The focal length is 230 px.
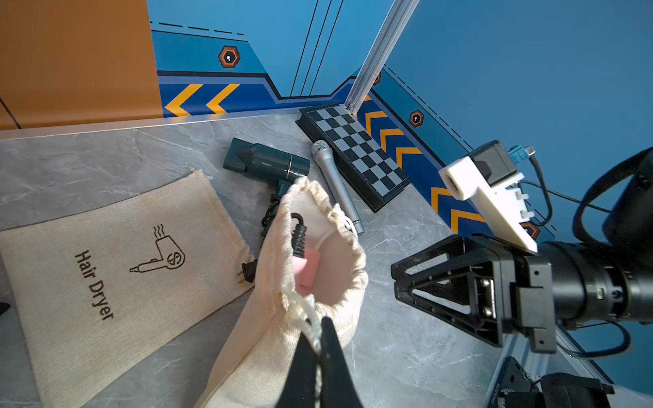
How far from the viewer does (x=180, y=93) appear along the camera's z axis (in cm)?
47.8

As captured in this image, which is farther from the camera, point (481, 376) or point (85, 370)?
point (481, 376)

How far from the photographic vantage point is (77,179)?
34.2 centimetres

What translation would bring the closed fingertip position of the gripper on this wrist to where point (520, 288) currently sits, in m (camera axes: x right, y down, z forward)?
(0.145, 0.009, 0.070)

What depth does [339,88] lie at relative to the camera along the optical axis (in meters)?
0.762

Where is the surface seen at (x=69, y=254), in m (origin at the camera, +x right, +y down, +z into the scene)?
(-0.312, 0.064, 0.285)

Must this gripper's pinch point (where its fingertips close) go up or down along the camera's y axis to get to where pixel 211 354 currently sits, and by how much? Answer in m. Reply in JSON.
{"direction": "down", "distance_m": 0.133}

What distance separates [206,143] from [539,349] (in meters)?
0.538

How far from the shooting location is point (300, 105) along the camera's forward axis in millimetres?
713

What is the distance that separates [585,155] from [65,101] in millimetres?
968

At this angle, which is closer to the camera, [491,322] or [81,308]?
[491,322]

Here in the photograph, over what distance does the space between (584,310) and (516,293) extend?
0.180 feet

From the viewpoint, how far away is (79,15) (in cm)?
31.9

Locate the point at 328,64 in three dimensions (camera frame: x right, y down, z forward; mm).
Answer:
(25, -364, 653)

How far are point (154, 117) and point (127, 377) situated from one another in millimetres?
437

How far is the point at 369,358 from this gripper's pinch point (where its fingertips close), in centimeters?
33.3

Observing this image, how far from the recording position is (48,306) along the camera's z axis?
0.837 feet

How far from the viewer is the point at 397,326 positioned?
41.0 cm

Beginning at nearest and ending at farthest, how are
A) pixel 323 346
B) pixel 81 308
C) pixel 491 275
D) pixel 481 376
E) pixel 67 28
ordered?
pixel 323 346 < pixel 491 275 < pixel 81 308 < pixel 67 28 < pixel 481 376

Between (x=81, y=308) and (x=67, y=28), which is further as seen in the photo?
(x=67, y=28)

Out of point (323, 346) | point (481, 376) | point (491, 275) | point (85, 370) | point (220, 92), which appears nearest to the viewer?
point (323, 346)

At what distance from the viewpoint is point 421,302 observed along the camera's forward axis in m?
0.200

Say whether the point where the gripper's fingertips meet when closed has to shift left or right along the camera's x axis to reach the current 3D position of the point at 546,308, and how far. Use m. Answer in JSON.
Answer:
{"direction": "right", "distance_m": 0.158}

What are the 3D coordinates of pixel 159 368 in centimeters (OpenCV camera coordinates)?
(-18.5, 18.3, 26.5)

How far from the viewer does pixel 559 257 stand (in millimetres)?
184

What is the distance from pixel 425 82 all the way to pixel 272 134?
1.497 ft

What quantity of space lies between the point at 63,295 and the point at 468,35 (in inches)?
33.94
